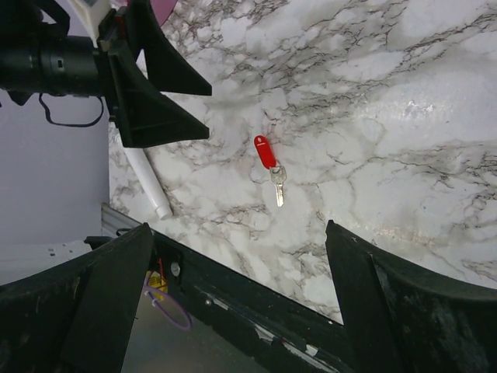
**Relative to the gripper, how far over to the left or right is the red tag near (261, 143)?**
right 2.2 cm

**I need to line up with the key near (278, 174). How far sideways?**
right 4.4 cm

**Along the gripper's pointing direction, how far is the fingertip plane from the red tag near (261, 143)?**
22.2 cm

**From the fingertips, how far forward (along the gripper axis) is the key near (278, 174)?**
19.4 cm

